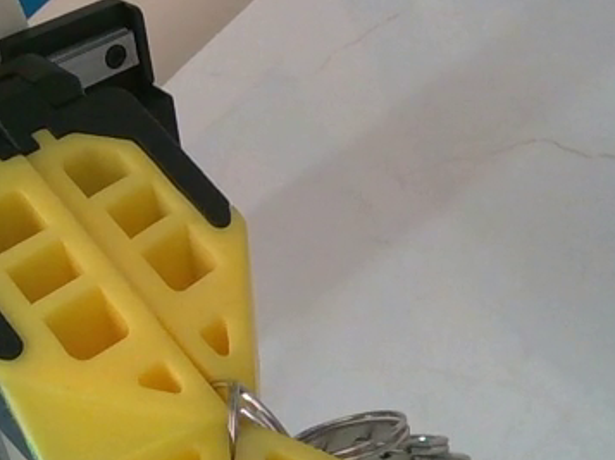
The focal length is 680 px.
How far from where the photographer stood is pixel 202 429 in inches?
3.41

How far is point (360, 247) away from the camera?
0.461 meters

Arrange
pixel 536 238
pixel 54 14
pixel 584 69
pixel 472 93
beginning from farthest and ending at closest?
1. pixel 54 14
2. pixel 472 93
3. pixel 584 69
4. pixel 536 238

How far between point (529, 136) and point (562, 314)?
0.436ft

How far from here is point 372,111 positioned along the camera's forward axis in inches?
21.24

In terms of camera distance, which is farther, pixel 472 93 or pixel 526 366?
pixel 472 93

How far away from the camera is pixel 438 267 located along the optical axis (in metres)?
0.424

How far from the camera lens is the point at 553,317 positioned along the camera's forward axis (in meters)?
0.374

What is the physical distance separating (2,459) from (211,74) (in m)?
0.409

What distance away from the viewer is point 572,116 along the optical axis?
44.9 centimetres

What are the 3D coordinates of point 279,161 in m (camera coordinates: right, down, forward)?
(-0.023, -0.056, 0.552)

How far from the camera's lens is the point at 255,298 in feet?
1.561

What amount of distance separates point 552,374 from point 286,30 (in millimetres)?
440

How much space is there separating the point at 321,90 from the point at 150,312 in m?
0.497

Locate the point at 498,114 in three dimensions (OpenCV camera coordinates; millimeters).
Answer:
(129, -79, 477)

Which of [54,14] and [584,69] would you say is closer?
[584,69]

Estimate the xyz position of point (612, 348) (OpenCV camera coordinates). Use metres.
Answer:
(0.148, 0.058, 0.351)

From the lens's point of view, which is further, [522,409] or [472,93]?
[472,93]

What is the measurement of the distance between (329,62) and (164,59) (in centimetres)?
26.2

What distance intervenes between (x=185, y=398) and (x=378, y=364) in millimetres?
310

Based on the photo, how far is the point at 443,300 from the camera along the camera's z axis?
409 mm

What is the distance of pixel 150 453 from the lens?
80mm

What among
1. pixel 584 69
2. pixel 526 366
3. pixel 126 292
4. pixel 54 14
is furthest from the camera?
pixel 54 14
